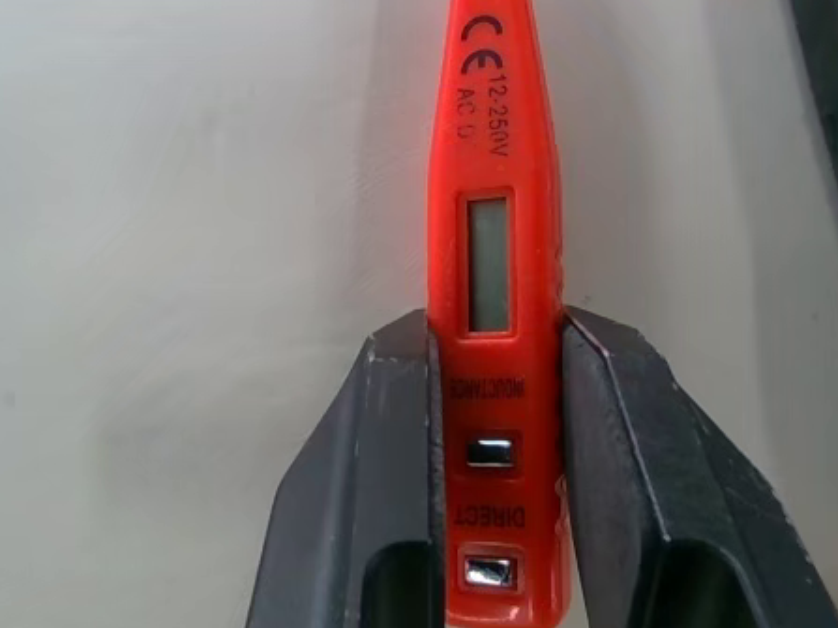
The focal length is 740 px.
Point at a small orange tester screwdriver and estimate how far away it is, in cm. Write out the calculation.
Pixel: (495, 280)
Opposite edges: (428, 241), (559, 237)
Size in pixels = √((559 - 428)² + (241 - 237)²) = 131 px
True size ≈ 1.6 cm
Distance = focal length · true size / size in pixels = 740 · 1.6 / 131 = 9.0 cm
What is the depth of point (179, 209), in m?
0.104
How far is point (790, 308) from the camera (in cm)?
10.5
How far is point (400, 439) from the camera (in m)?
0.070
